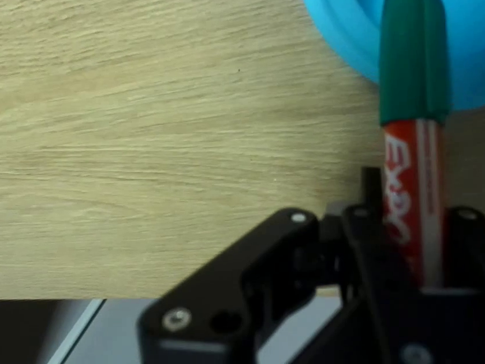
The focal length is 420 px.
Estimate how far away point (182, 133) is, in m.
0.264
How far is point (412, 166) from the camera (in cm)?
12.6
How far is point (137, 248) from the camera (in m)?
0.324
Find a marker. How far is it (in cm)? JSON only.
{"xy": [414, 51], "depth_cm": 12.9}
